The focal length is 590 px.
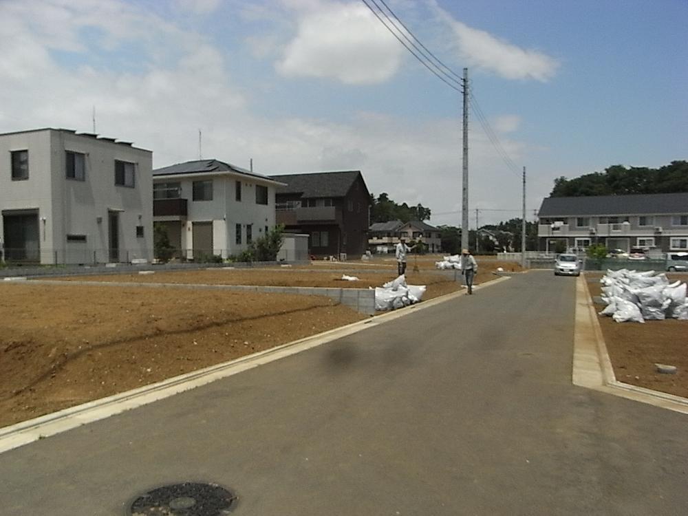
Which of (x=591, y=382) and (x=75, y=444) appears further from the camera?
(x=591, y=382)

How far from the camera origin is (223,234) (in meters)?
38.3

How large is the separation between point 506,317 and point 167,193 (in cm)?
3098

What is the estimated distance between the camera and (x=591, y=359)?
9602 mm

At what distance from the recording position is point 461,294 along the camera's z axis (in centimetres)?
2194

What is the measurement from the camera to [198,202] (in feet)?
129

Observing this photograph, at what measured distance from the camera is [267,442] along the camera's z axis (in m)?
5.27

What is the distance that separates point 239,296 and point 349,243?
135 feet

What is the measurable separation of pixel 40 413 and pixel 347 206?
49.6 meters

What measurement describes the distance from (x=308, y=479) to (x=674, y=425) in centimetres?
395

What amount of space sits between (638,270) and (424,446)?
36.2 m

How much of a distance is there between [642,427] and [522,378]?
85.9 inches

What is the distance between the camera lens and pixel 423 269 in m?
37.1

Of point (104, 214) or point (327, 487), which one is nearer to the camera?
point (327, 487)

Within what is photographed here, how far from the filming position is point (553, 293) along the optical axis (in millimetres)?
23562

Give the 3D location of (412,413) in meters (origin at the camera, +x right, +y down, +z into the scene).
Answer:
(0.73, 1.65, 6.23)

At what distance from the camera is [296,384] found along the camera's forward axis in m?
7.52

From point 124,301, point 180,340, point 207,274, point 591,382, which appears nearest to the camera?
point 591,382

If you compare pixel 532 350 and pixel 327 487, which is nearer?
pixel 327 487

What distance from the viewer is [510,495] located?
13.8ft

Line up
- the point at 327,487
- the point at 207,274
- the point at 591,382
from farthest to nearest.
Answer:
the point at 207,274 > the point at 591,382 > the point at 327,487

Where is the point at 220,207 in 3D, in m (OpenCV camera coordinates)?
(-8.12, -3.32, 38.56)

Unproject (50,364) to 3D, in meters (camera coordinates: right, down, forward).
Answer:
(-3.78, 1.38, 7.56)
